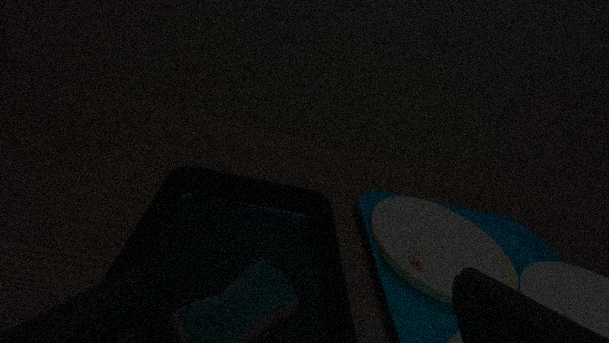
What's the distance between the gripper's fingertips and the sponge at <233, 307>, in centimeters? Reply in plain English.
The sponge at <233, 307> sits 16.6 cm from the gripper's fingertips.
